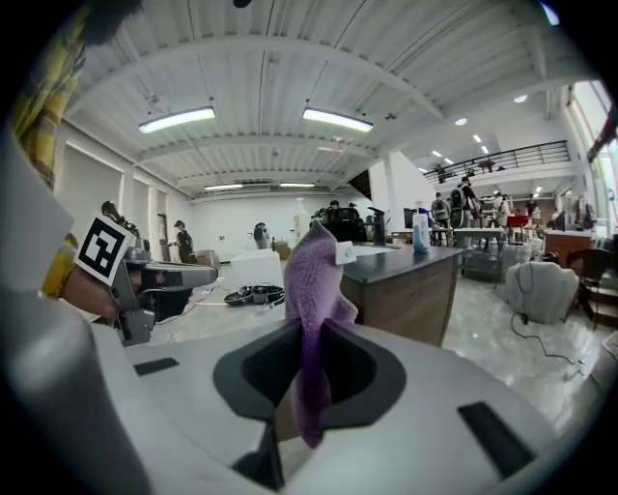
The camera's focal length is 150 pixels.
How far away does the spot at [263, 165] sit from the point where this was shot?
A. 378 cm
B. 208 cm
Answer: A. 378 cm
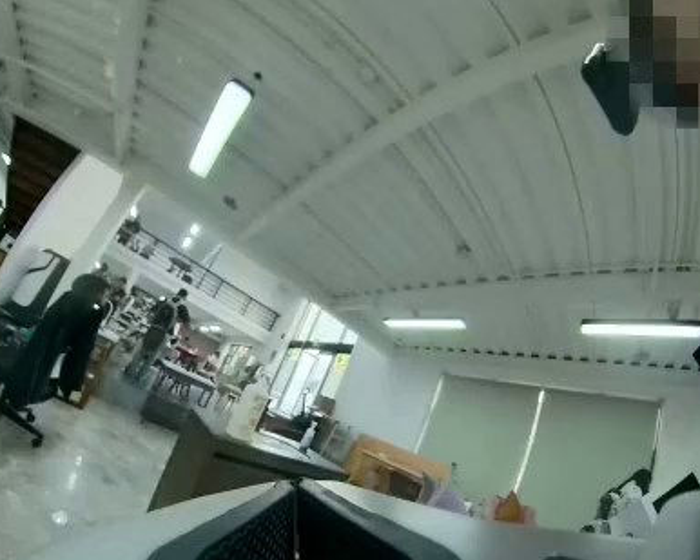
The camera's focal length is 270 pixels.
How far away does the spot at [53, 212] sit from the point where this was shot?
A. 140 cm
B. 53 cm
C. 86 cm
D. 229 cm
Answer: D. 229 cm
